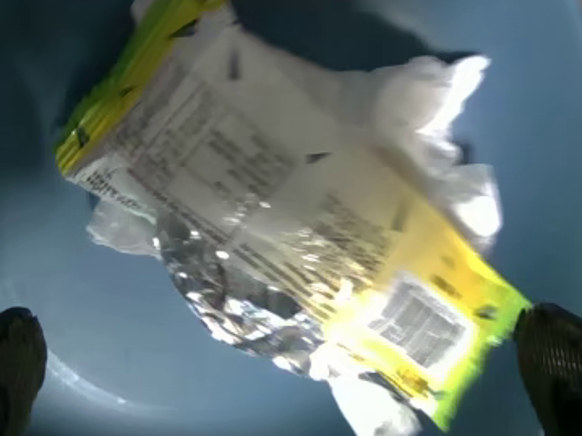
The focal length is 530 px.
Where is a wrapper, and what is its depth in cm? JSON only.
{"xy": [269, 169], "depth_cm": 11.3}
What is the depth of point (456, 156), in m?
0.16
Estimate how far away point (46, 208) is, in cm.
12.8
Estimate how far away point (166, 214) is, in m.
0.11
